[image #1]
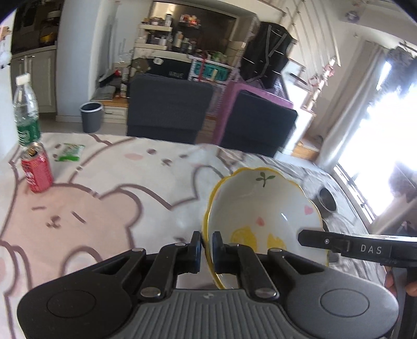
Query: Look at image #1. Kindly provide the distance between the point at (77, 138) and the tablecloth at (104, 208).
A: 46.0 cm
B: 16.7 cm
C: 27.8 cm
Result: C
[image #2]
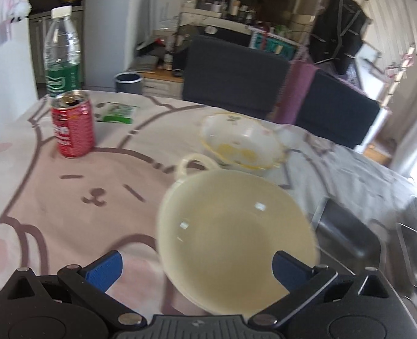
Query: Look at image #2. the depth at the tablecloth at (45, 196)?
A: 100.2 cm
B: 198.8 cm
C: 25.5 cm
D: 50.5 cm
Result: C
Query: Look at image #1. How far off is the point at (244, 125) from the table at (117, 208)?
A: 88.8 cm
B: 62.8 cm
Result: A
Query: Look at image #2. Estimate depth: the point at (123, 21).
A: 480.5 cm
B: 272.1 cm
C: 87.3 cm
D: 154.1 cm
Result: D
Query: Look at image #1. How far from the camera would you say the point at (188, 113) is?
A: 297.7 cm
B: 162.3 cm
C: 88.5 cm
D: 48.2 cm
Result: C
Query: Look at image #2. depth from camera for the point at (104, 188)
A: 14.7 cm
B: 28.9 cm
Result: B
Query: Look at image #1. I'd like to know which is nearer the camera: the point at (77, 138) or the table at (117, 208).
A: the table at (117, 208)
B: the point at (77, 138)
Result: A
